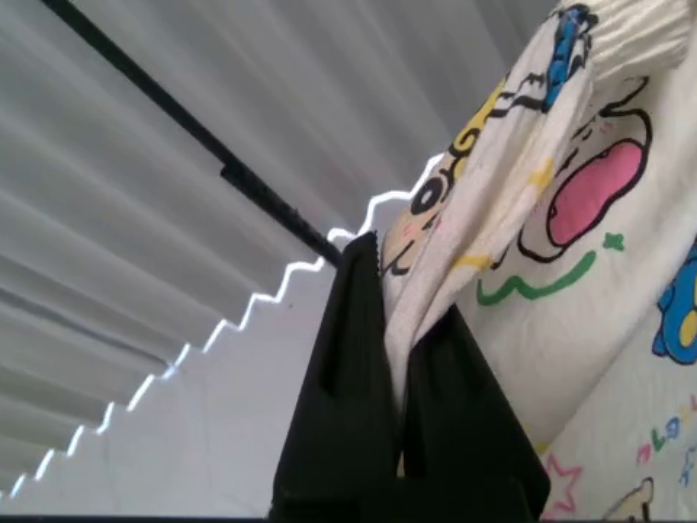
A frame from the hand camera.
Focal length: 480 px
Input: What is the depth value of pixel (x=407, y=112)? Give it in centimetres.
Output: ~137.7 cm.
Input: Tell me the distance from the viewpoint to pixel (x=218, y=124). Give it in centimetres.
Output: ~124.0 cm.
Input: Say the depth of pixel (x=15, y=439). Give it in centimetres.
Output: ~179.5 cm.
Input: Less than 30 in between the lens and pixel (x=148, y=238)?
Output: No.
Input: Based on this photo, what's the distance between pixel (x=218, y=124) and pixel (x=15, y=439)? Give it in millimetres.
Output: ~1518 mm.
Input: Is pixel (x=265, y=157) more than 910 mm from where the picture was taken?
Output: Yes.
